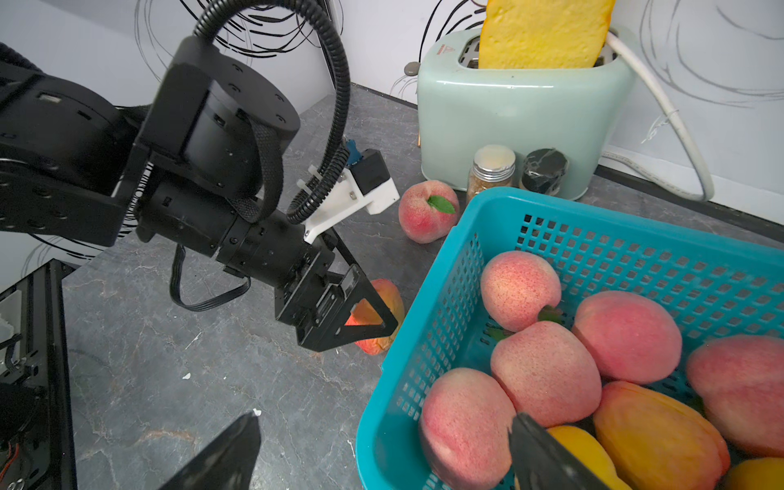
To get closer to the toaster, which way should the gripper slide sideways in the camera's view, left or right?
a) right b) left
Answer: a
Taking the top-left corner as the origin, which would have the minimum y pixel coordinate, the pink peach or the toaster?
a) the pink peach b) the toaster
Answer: b
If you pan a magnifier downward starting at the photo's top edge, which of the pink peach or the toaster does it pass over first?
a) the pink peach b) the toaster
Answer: b
